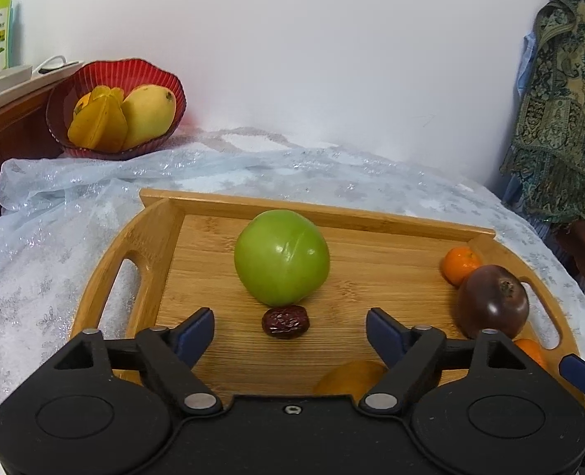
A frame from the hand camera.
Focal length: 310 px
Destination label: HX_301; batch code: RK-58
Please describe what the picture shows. The picture shows a black gripper positioned over a wooden tray holding several fruits, with a red bowl of yellow fruit behind it on a surface covered in a marble-patterned sheet.
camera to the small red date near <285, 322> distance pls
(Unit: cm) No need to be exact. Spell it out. eighteen centimetres
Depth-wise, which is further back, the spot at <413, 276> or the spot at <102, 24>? the spot at <102, 24>
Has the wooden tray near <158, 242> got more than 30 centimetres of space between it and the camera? no
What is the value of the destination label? The destination label is HX_301.
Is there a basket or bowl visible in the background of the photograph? Yes, there is a red one in the background.
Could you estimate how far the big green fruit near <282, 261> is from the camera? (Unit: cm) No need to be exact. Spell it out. seventeen centimetres
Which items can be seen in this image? The image contains a wooden tray, a green fruit, a small dark red wrinkled item, a dark purple-brown fruit, orange fruits, a red bowl of yellow fruit, a patterned cloth and a black gripper.
